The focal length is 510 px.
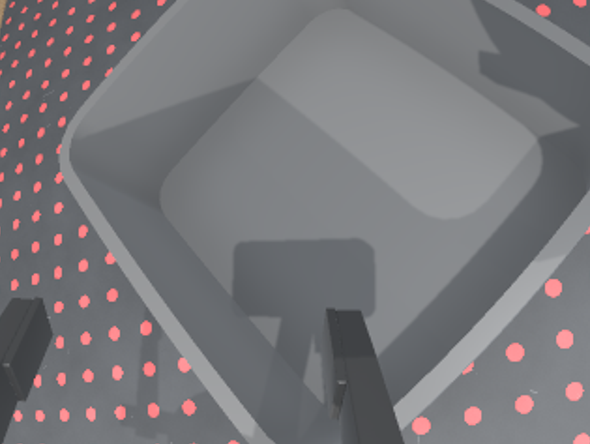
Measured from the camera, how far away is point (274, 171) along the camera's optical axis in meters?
0.293

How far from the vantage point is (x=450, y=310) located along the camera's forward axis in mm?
239

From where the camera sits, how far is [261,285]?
0.277 m

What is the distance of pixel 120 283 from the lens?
12.39 inches

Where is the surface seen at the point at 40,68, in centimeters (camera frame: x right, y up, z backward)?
(-23.3, 14.3, -41.4)

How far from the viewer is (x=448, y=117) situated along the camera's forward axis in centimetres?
26.4

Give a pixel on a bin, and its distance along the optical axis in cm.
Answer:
[343, 169], 27.8 cm

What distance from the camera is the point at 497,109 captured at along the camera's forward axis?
256 millimetres

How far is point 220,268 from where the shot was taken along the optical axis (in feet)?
0.947

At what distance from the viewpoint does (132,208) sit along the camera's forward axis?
267 mm

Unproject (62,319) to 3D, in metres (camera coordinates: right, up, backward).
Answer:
(-0.161, -0.069, -0.325)
